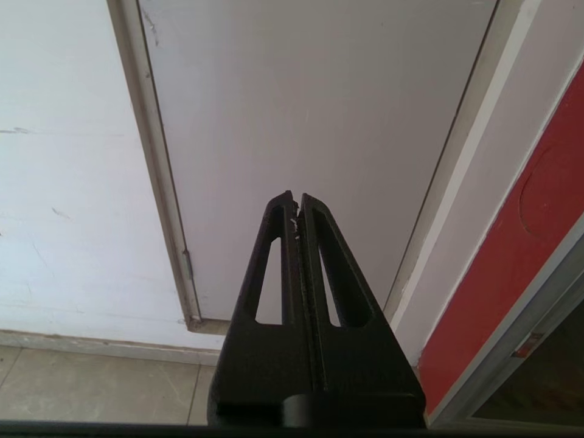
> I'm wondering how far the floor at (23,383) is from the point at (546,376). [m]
I get 1.387 meters.
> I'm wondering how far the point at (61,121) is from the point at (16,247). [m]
I get 0.436 meters.
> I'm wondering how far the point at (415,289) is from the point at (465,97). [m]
I get 0.466 meters.
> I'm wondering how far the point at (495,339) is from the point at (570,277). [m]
I get 0.195 meters.
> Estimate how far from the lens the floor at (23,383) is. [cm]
Close to 117.6 centimeters.
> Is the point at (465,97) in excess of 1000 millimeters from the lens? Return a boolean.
false
